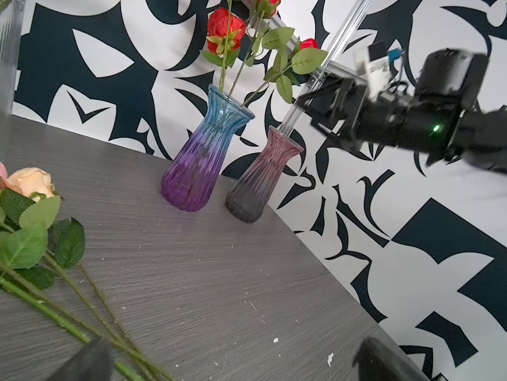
quick check: the vase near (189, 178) to the left of gripper? (yes/no)
yes
fingertips past the vase after moving the gripper 17cm forward? (yes/no)
no
